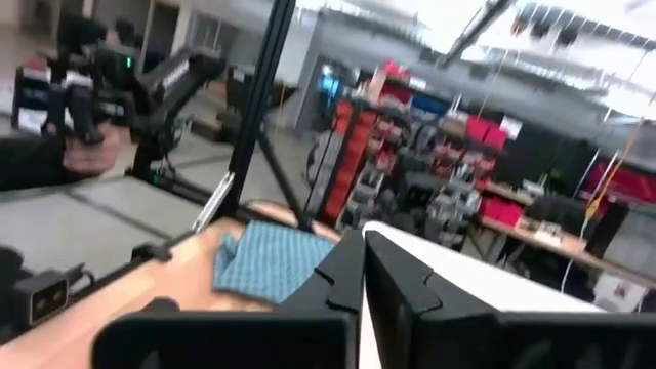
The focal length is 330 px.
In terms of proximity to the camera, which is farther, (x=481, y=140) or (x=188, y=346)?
(x=481, y=140)

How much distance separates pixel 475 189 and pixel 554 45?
247.3 centimetres

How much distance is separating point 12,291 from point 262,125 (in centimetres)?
48.2

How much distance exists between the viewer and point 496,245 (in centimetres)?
222.8

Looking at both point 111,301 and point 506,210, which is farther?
point 506,210

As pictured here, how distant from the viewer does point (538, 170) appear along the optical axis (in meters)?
3.448

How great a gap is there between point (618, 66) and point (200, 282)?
14.206 ft

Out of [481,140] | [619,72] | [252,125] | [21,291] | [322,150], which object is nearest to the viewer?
[21,291]

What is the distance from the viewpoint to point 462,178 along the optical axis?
2.008 metres

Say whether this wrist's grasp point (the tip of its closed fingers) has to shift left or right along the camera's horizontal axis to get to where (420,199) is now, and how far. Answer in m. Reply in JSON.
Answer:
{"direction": "right", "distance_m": 0.132}

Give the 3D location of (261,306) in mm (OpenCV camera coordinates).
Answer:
(-107, 192, 526)

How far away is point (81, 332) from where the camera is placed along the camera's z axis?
384 mm

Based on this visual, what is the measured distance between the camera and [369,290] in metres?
0.091

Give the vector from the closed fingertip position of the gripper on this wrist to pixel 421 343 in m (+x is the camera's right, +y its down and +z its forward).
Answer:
(0.005, 0.008, -0.053)

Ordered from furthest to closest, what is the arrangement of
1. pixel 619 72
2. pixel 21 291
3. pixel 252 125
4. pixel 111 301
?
pixel 619 72 → pixel 252 125 → pixel 111 301 → pixel 21 291

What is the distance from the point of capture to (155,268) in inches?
20.97

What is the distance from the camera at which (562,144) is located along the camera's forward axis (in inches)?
133.95

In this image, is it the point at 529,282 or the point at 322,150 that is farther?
the point at 322,150

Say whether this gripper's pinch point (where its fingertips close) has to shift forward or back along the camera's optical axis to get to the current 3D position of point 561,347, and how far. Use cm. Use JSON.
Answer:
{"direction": "back", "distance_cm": 7.4}

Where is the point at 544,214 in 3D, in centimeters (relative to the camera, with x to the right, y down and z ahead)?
(159.9, 20.9, 243.6)

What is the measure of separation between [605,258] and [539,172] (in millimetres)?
1649

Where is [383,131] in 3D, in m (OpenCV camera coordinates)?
(0.365, -0.365, 2.208)

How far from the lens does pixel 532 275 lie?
2.421 m

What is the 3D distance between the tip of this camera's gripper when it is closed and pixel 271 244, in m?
0.533

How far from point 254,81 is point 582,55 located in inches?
155.75

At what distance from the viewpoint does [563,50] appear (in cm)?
336.4

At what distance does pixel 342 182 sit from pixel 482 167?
3.168ft
